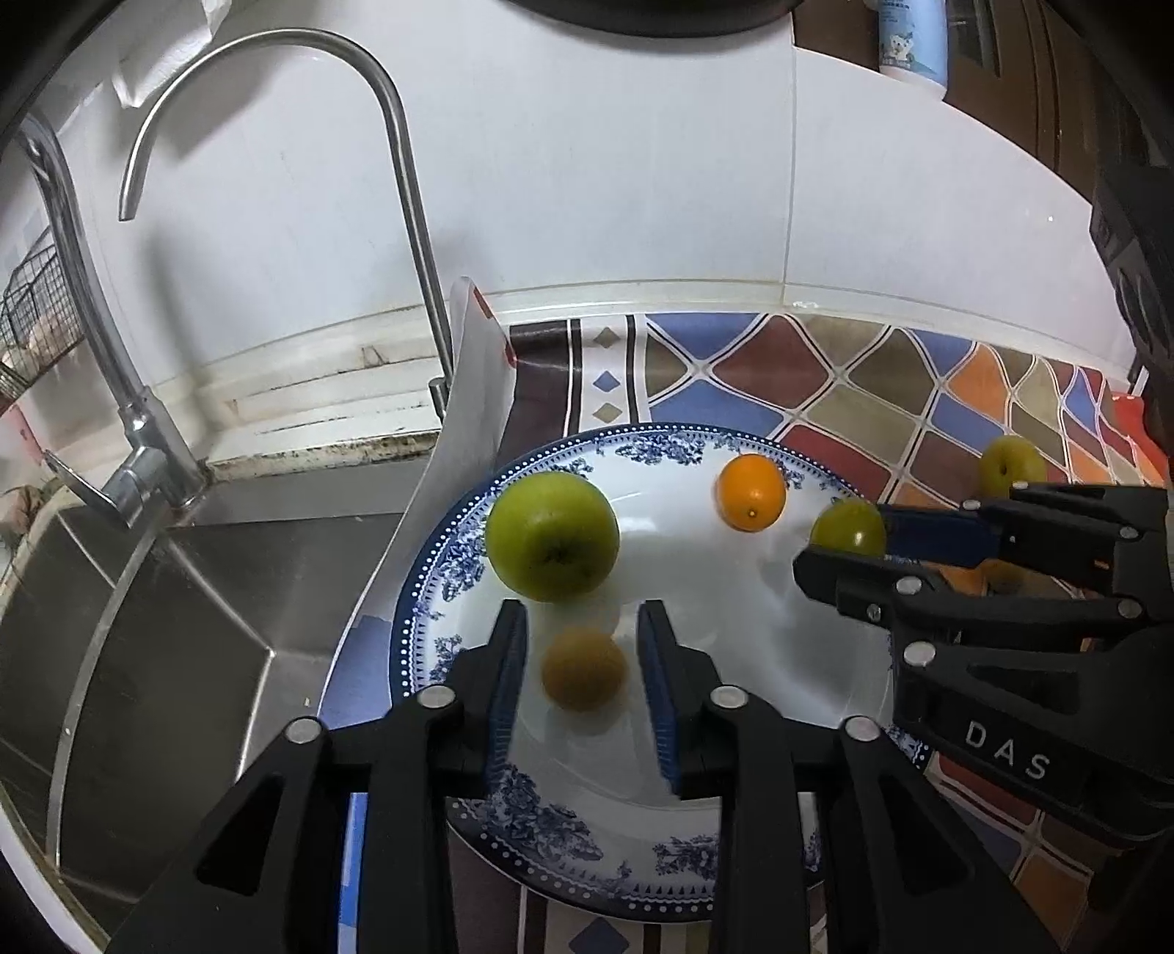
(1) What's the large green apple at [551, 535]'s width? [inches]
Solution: 1.9 inches
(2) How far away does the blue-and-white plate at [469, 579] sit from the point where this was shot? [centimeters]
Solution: 17.9 centimeters
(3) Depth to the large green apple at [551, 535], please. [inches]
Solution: 6.0 inches
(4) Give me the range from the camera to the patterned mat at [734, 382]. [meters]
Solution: 0.291 meters
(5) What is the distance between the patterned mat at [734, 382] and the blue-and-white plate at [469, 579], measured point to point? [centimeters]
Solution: 21.8 centimeters
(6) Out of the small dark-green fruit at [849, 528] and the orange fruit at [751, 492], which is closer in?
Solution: the small dark-green fruit
